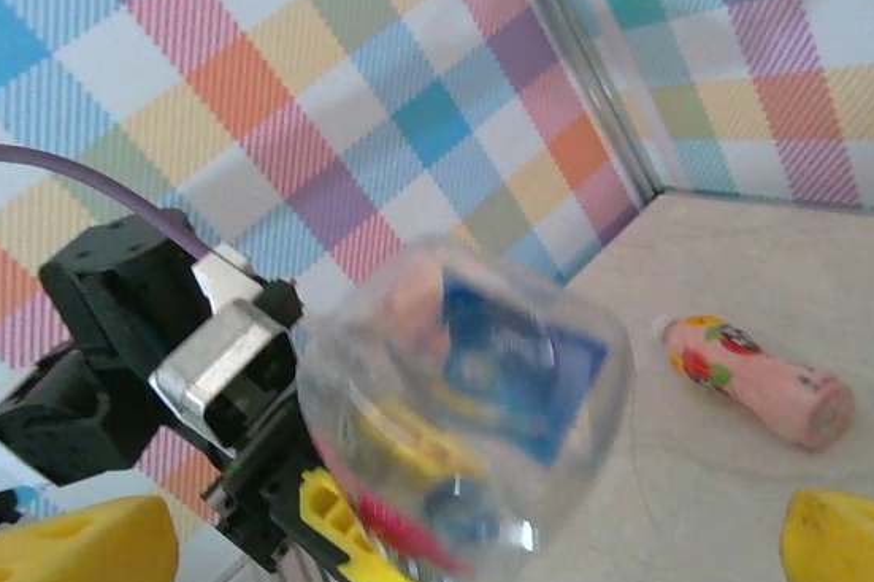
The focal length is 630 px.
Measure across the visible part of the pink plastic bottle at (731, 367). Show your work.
Actual size ~ 19.3 cm
Opposite edges: (657, 332), (847, 424)
Apparent size = sqrt((847 - 657)**2 + (424 - 332)**2) = 211 px
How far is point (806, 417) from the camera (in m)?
0.485
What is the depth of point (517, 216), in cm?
92.9
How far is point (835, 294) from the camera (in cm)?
62.6
